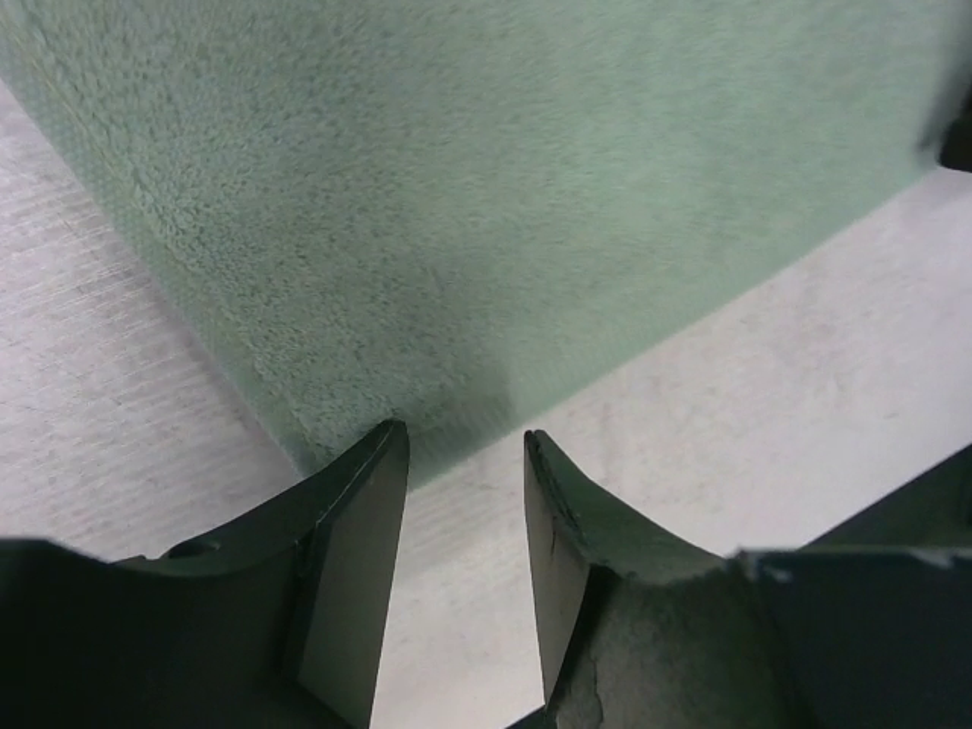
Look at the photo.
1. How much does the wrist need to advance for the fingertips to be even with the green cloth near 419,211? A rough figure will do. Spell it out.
Three centimetres.
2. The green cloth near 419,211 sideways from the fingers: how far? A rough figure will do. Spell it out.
Left one centimetre.
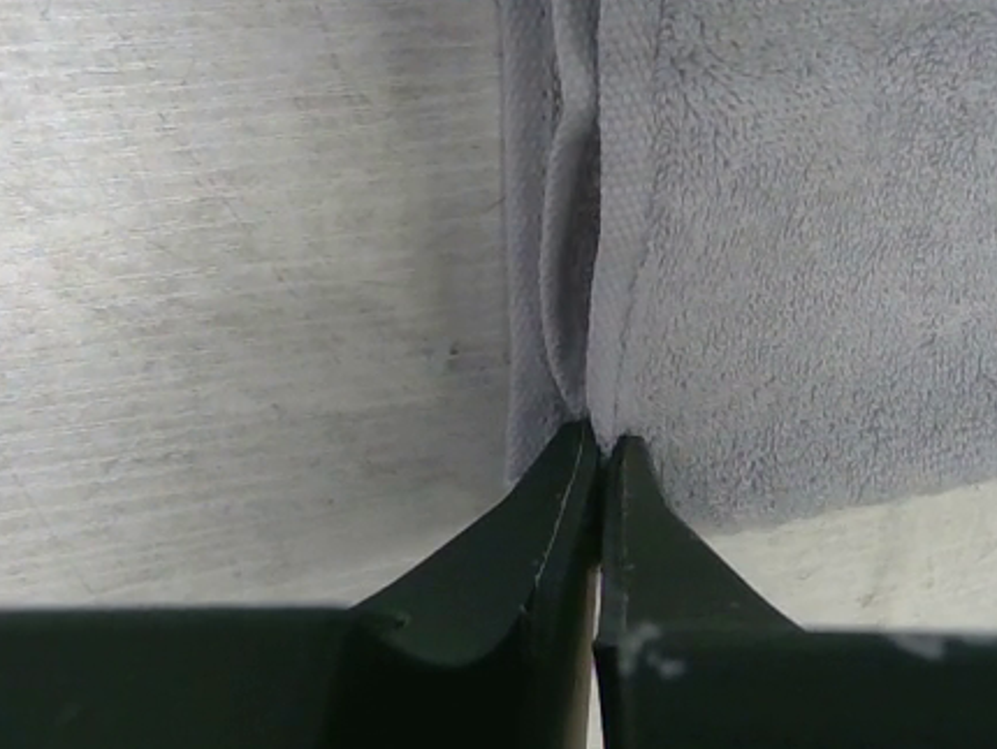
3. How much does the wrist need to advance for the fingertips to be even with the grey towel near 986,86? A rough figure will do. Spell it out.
Five centimetres.
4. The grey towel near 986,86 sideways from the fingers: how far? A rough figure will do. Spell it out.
Right six centimetres.
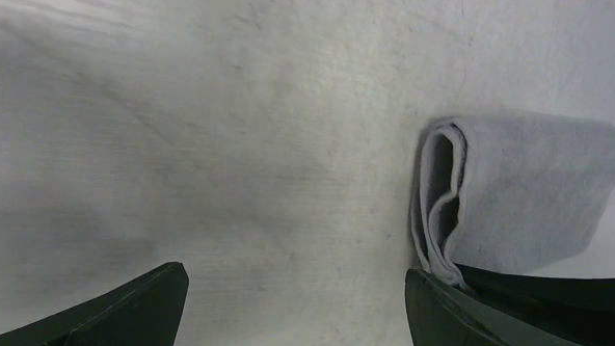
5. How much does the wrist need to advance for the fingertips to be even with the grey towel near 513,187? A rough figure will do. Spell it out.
Twelve centimetres.
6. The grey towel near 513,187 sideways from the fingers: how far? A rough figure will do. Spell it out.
Right fifteen centimetres.
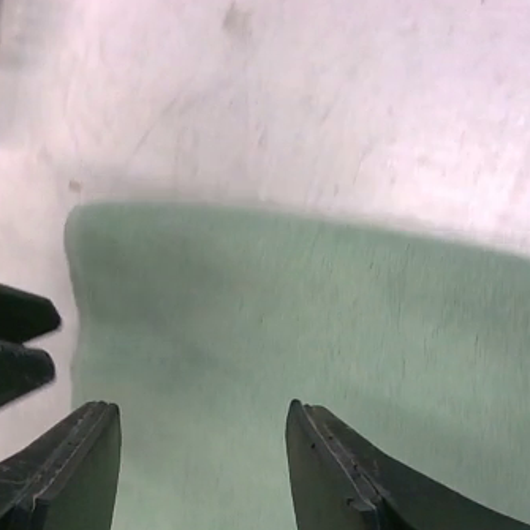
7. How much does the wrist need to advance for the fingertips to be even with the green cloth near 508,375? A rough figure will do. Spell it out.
Four centimetres.
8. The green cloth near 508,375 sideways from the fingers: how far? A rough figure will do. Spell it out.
Right eleven centimetres.
